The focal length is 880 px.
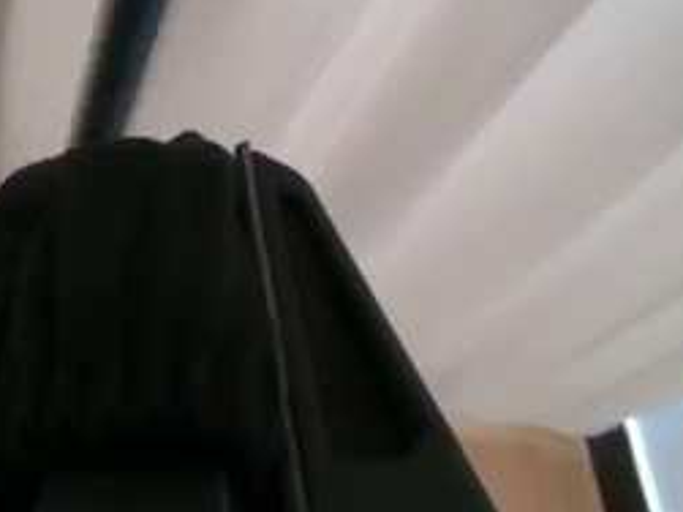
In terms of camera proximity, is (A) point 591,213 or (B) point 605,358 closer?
(A) point 591,213

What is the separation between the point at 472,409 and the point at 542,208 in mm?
616

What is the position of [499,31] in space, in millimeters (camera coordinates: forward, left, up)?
(681, -113, 165)

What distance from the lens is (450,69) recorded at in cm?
72.2

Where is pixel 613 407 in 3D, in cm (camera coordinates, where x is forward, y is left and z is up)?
(145.0, -39.7, -22.4)

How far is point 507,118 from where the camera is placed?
29.74 inches

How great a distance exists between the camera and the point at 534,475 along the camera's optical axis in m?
1.513

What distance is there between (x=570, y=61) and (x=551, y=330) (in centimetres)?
54.3

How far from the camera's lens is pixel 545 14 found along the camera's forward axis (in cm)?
66.3

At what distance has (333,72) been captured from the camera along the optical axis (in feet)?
2.219

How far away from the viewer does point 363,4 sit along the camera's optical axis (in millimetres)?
619

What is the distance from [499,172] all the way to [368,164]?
4.53 inches

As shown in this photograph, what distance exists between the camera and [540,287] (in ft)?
3.523

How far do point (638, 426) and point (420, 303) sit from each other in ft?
1.870

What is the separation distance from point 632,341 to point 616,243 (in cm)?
28.7

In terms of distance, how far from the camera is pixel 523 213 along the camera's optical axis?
3.009 ft

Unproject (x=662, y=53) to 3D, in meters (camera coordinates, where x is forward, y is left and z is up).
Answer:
(0.711, -0.232, 0.151)

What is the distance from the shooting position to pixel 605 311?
3.758 feet

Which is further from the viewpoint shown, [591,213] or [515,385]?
[515,385]

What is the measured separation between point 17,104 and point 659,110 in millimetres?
513
